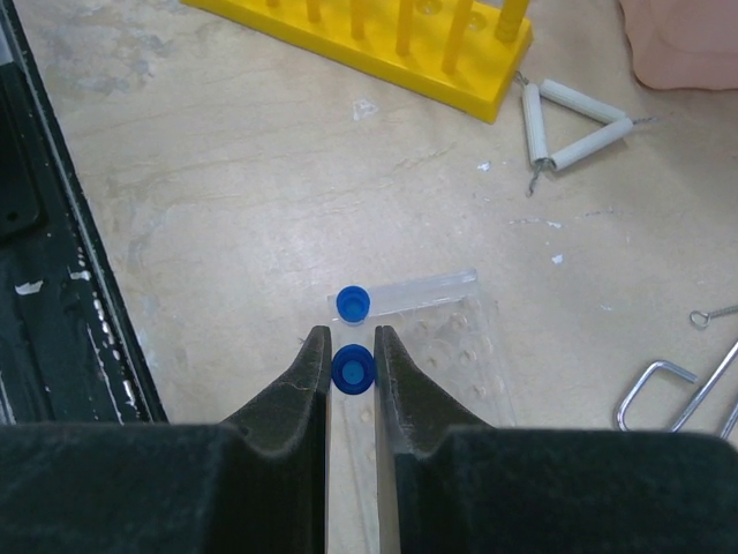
How far is point x=514, y=281 from me, looking through this camera?
Options: 28 cm | 18 cm
28 cm
Q: distance between point x=630, y=180 and point x=7, y=67?
Options: 41 cm | 70 cm
41 cm
depth of point x=630, y=180
Options: 20 cm | 31 cm
31 cm
How far is point x=7, y=67 from me, looking through this camera?
Options: 17 cm | 33 cm
33 cm
How distant is point x=241, y=169 from point x=618, y=309?
Options: 13 cm | 7 cm | 23 cm
23 cm
